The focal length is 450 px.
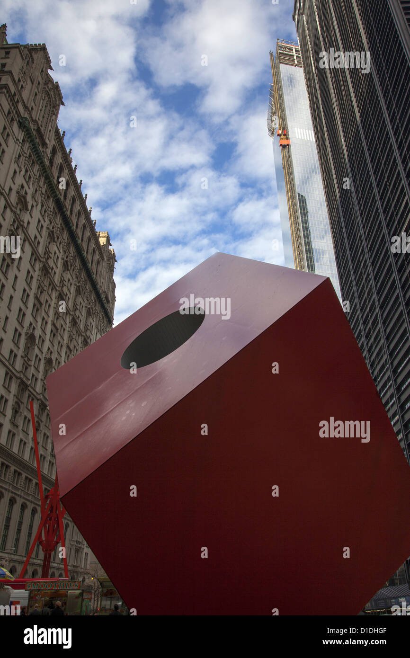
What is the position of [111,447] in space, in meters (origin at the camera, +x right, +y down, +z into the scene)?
(-1.13, 1.43, 5.49)

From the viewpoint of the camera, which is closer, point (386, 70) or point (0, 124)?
point (0, 124)

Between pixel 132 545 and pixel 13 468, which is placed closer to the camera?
pixel 132 545

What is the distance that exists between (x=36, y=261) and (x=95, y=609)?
27.8 meters

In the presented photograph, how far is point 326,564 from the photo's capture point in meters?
5.82

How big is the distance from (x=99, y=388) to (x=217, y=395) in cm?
235

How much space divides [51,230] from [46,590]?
37.4 m

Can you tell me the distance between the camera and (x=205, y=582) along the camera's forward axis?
541 centimetres

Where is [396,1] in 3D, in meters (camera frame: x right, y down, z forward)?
(18.05, -30.94, 42.72)

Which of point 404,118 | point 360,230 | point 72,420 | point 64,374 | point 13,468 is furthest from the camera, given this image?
point 360,230

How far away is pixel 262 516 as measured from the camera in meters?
5.59

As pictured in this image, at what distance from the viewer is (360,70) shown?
178ft

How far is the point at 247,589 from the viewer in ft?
18.1

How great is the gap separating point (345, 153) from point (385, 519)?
2563 inches

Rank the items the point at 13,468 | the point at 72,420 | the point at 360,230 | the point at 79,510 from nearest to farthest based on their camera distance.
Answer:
the point at 79,510
the point at 72,420
the point at 13,468
the point at 360,230

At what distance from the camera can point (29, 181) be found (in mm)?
38281

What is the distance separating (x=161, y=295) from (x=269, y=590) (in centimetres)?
510

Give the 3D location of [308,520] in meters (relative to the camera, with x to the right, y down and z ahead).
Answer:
(1.32, 2.44, 5.76)

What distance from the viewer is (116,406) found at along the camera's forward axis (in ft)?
20.7

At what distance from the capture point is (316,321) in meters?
6.22

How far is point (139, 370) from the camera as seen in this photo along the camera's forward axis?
688 cm

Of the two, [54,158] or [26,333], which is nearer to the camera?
[26,333]

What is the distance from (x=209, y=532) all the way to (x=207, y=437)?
1.13 meters
